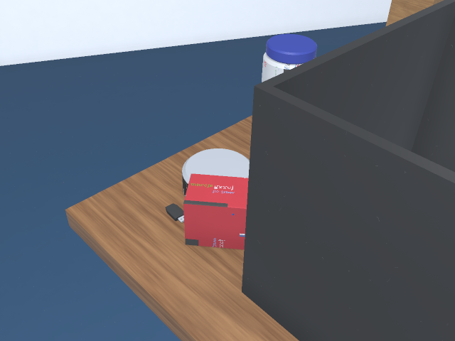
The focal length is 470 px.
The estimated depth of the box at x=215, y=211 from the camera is 46.0 cm.
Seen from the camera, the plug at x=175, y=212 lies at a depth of 52.6 cm.
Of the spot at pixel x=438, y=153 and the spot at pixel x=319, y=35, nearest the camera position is the spot at pixel x=438, y=153.
